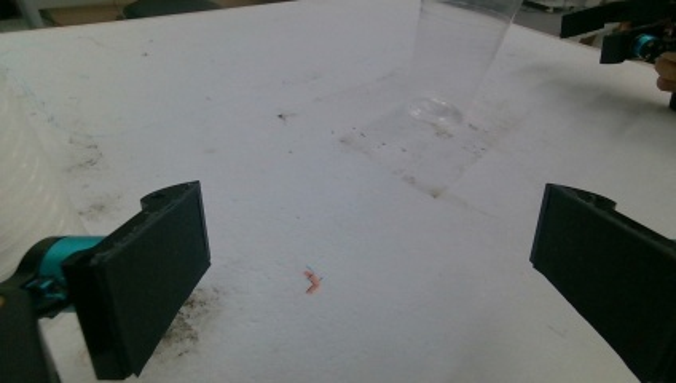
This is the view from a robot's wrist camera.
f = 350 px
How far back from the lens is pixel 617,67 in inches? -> 17.6 in
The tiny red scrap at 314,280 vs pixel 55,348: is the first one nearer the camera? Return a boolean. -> false
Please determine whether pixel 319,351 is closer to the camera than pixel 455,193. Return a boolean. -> true
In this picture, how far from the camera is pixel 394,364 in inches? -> 4.9 in
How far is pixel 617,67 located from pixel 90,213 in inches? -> 23.0 in
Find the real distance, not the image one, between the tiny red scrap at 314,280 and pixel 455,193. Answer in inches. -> 4.1 in
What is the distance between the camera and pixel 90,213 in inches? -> 6.3 in
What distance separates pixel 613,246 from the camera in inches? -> 2.8 in
